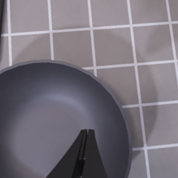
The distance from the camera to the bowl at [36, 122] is 220 mm.
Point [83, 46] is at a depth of 233 mm.
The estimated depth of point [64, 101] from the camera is 220 mm.
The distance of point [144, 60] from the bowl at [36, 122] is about 148 mm.
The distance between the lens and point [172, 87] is 222 mm.
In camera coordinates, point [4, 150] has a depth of 215 mm.
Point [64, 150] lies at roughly 215 mm from the camera.
